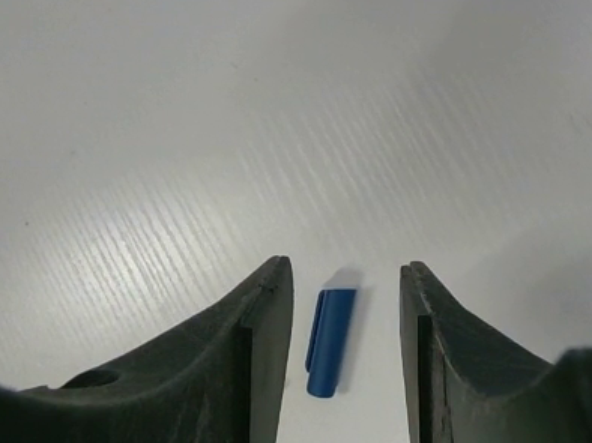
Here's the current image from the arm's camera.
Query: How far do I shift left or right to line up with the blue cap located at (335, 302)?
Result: left: 0.9 centimeters
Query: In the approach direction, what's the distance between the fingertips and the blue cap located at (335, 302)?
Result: around 2.9 centimeters
